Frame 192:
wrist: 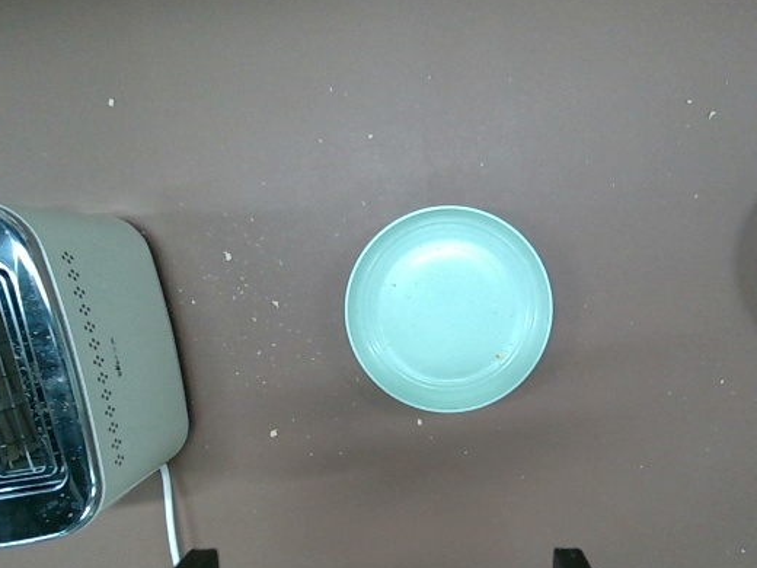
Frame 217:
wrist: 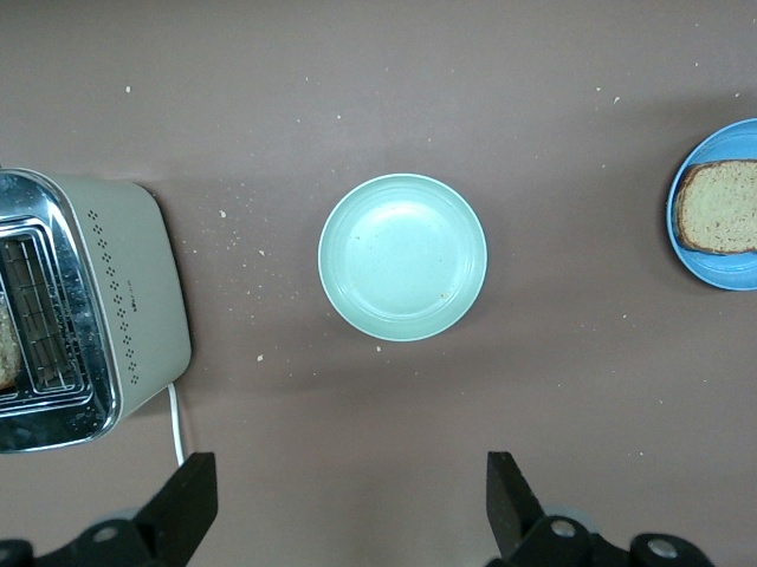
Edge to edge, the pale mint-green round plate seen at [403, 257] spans 8 in.
